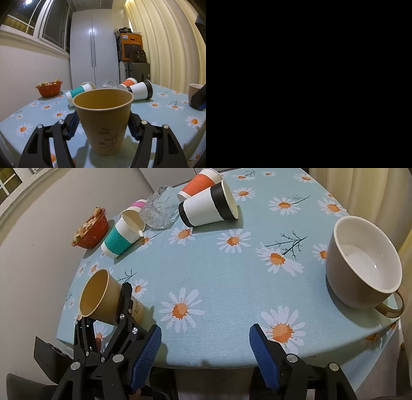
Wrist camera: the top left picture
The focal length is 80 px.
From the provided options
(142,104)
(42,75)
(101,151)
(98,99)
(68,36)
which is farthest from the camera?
(68,36)

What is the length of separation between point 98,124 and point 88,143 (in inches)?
3.23

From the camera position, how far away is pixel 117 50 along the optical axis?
161.4 centimetres

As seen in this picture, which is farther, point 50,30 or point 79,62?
point 79,62

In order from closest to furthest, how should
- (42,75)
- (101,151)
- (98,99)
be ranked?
(101,151) → (98,99) → (42,75)

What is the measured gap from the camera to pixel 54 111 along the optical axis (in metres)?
0.222

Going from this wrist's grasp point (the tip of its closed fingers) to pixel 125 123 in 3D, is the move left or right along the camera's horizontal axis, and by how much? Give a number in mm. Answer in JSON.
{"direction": "right", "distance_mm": 23}

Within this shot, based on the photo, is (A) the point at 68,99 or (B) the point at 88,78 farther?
(B) the point at 88,78

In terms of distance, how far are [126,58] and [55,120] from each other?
1.383m

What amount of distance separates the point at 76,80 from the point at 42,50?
1.017 metres

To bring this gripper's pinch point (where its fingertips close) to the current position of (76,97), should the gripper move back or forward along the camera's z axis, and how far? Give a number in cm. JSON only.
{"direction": "back", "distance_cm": 3.6}

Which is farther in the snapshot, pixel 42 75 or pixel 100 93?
pixel 42 75

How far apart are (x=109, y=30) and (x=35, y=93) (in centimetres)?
175.7

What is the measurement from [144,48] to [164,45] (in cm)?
49.2

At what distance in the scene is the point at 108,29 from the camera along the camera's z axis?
1.429 metres

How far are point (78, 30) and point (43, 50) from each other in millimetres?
1096

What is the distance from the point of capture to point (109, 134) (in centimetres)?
6.8

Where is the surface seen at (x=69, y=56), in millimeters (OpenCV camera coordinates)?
(-727, -642, 1528)

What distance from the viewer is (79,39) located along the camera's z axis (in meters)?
1.447

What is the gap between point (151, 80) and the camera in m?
1.122

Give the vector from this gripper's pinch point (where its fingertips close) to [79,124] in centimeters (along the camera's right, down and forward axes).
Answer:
(-5.5, 5.4, 3.3)

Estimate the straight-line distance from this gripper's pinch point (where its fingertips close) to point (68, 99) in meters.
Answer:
0.154

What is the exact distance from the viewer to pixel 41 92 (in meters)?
0.345

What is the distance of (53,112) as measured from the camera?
0.708 feet

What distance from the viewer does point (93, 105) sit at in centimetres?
11.5

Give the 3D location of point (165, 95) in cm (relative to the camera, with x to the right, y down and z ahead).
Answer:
(27.7, 4.2, 27.8)

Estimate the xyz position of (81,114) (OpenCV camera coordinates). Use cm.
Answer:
(-2.1, 2.6, 6.9)
